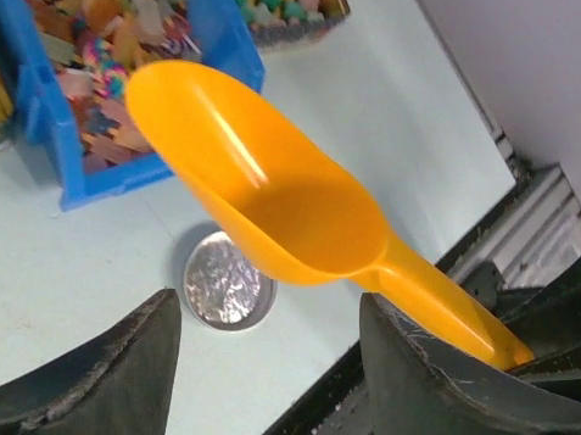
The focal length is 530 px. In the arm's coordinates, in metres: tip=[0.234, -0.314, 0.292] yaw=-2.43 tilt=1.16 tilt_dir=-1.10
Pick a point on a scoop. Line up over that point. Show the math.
Scoop: pixel (297, 212)
Where the gripper would land: (92, 335)
Gap right in the picture: about 0.048 m
Gap up in the picture: about 0.048 m
Picture right, in the arm's axes = (cos(yaw), sin(yaw)) = (cos(-2.43), sin(-2.43)) = (-0.757, -0.653)
Picture up, in the arm's axes = (-sin(yaw), cos(yaw)) = (0.653, -0.757)
Move = gap right * picture right + gap up * picture up = 0.048 * (-0.757, -0.653) + 0.048 * (0.653, -0.757) = (-0.005, -0.068) m
Goal = tip + move = (0.234, -0.314) + (-0.005, -0.068) = (0.229, -0.382) m
Distance to move = sqrt((-0.005)^2 + (-0.068)^2) = 0.068 m
Lined up before the move (within 0.02 m)? 0.068 >= 0.02, so no
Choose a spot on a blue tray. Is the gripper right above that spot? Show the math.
Blue tray: pixel (32, 118)
Where the gripper would land: (92, 335)
Gap right in the picture: about -0.058 m
Gap up in the picture: about 0.135 m
Picture right, in the arm's axes = (cos(yaw), sin(yaw)) = (cos(-2.43), sin(-2.43)) = (-0.757, -0.653)
Picture up, in the arm's axes = (-sin(yaw), cos(yaw)) = (0.653, -0.757)
Move = gap right * picture right + gap up * picture up = -0.058 * (-0.757, -0.653) + 0.135 * (0.653, -0.757) = (0.132, -0.064) m
Goal = tip + move = (0.234, -0.314) + (0.132, -0.064) = (0.366, -0.378) m
Distance to move = sqrt(0.132^2 + (-0.064)^2) = 0.147 m
Lined up (within 0.02 m)? 0.147 >= 0.02, so no
